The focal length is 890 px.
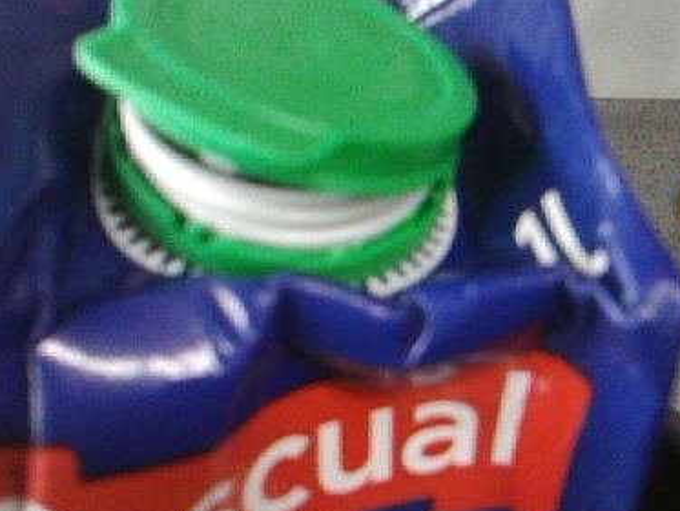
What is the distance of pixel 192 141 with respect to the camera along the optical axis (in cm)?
6.3

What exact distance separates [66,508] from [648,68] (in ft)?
1.707

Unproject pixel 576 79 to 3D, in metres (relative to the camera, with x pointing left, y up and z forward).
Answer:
(-0.020, 0.015, 0.078)

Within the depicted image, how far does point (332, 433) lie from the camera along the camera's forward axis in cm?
6.7

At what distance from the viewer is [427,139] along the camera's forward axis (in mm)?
66

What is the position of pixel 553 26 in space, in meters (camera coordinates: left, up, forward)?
(-0.019, 0.020, 0.081)

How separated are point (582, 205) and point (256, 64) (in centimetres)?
2.8

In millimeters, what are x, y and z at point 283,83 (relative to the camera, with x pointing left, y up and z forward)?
(4, 13, 67)

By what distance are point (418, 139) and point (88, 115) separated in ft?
0.096

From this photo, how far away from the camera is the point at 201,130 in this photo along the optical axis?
0.062 m

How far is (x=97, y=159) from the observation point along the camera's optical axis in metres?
0.072

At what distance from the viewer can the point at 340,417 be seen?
66mm

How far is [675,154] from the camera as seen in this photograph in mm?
481

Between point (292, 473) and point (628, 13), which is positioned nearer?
point (292, 473)

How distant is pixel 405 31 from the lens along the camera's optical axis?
7.7cm

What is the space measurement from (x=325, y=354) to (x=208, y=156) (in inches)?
0.65

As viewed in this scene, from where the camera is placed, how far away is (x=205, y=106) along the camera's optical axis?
0.209 ft

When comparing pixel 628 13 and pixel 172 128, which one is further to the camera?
pixel 628 13

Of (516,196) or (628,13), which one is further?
(628,13)
